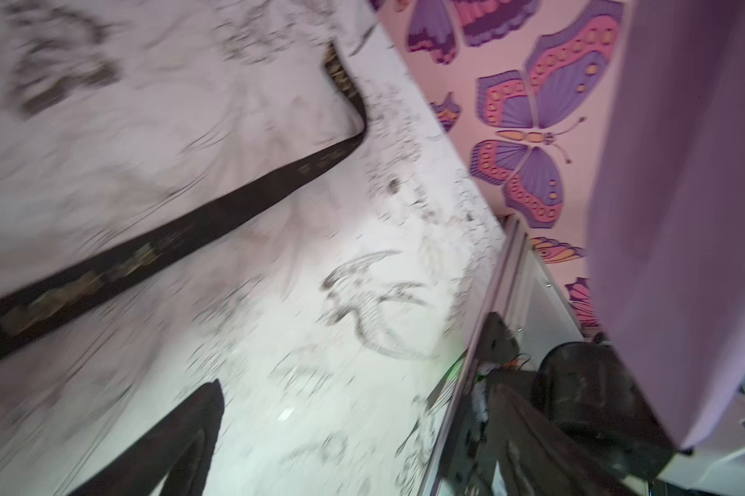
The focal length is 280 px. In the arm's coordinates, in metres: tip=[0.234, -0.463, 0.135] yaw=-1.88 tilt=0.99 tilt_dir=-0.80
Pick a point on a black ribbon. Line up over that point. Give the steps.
Black ribbon: pixel (37, 308)
Going straight down, the gripper lands at: (243, 380)
Offset right in the picture ≈ -0.106 m
Offset up in the picture ≈ 0.035 m
Picture right, in the arm's axes = (cos(yaw), sin(yaw)) = (cos(-1.88), sin(-1.88)) = (-0.304, -0.953)
Picture up, in the arm's axes = (-sin(yaw), cos(yaw)) = (0.953, -0.304)
Move = offset right * picture right + offset up * picture up = -0.106 * (-0.304, -0.953) + 0.035 * (0.953, -0.304) = (0.066, 0.090) m
Goal = tip + move = (0.234, -0.463) + (0.066, 0.090) = (0.300, -0.373) m
Distance to move = sqrt(0.066^2 + 0.090^2) = 0.112 m
Lined up already (within 0.02 m)? 0.112 >= 0.02, so no
